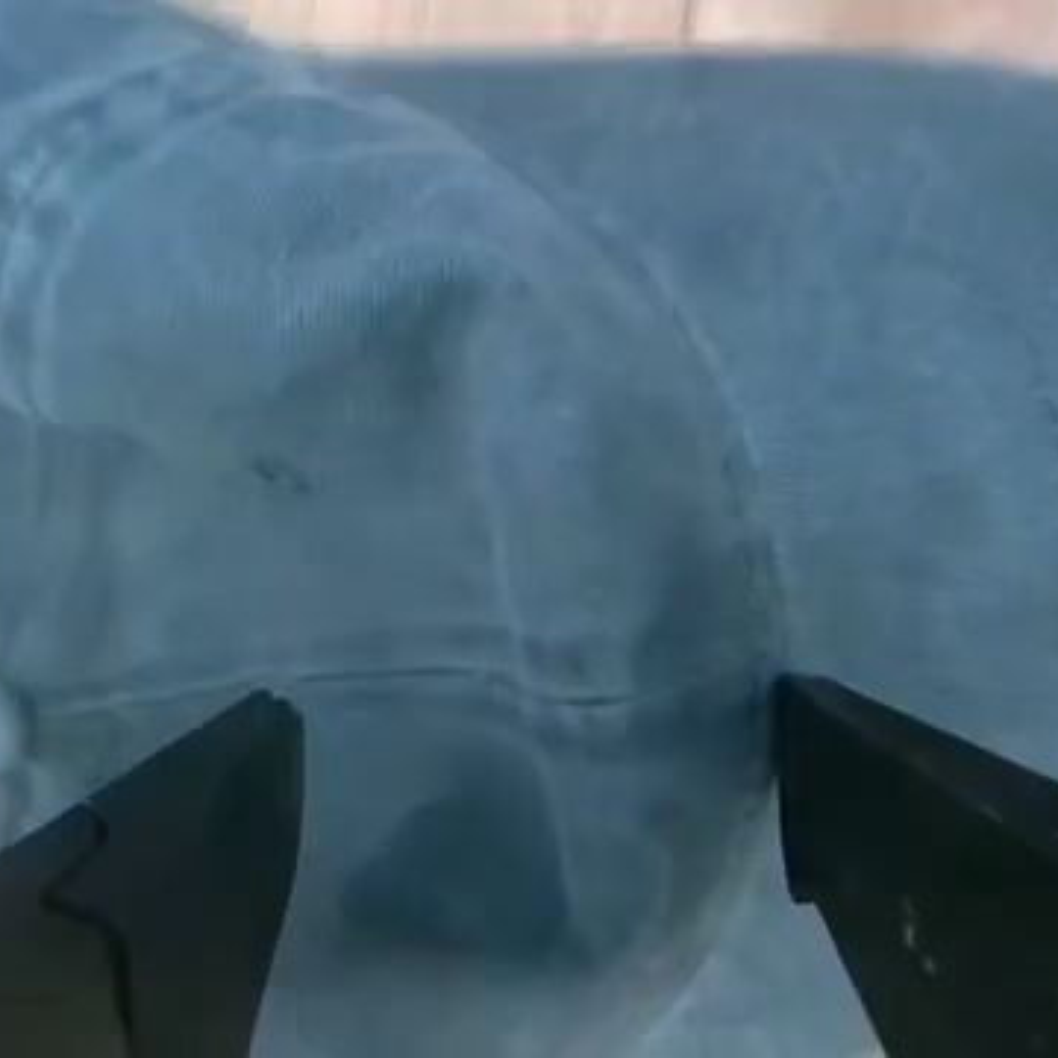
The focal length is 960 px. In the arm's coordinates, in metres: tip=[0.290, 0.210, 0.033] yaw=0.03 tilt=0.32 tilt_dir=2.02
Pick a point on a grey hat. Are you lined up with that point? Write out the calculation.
Grey hat: at (486, 398)
Going straight down, the gripper lands at: (533, 705)
Gap right in the picture: about -0.004 m
Gap up in the picture: about 0.034 m
Picture right, in the arm's axes = (cos(yaw), sin(yaw)) = (cos(0.03), sin(0.03)) = (1.000, 0.030)
Picture up, in the arm's axes = (-sin(yaw), cos(yaw)) = (-0.030, 1.000)
Move = gap right * picture right + gap up * picture up = -0.004 * (1.000, 0.030) + 0.034 * (-0.030, 1.000) = (-0.005, 0.034) m
New position = tip + move = (0.290, 0.210) + (-0.005, 0.034) = (0.285, 0.244) m
Distance to move = sqrt((-0.005)^2 + 0.034^2) = 0.034 m
Lined up (within 0.02 m)? 0.034 >= 0.02, so no
